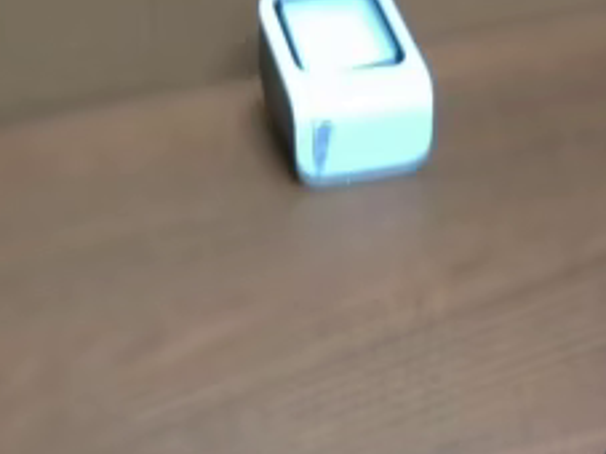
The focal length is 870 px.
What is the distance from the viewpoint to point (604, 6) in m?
0.790

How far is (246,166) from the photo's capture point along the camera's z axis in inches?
23.21

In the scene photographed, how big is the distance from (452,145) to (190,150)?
0.578ft

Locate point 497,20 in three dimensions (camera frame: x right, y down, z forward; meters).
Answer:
(0.157, -0.172, 0.758)

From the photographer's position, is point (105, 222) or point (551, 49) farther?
point (551, 49)

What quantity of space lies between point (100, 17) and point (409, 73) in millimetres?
230

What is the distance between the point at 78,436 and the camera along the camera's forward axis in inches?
15.94

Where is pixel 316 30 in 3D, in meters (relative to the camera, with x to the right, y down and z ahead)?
(0.007, -0.129, 0.578)

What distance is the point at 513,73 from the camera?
2.283ft

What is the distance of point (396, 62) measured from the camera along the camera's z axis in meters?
0.569

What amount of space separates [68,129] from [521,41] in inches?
14.68

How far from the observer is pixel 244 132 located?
62.4 cm

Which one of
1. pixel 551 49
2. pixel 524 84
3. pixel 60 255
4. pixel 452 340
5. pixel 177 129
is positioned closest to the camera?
pixel 452 340

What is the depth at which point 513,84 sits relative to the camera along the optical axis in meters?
0.684

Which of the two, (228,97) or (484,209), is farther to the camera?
(228,97)

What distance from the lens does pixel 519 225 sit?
0.546m

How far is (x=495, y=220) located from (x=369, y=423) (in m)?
0.180

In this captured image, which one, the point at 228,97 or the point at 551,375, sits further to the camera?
the point at 228,97

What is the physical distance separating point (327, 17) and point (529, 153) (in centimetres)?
16.0

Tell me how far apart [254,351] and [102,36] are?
299 millimetres

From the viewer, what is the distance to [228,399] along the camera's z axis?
1.406ft

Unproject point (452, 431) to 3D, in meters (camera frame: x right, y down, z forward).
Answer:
(0.065, 0.092, 0.421)

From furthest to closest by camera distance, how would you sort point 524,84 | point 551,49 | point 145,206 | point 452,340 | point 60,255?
1. point 551,49
2. point 524,84
3. point 145,206
4. point 60,255
5. point 452,340
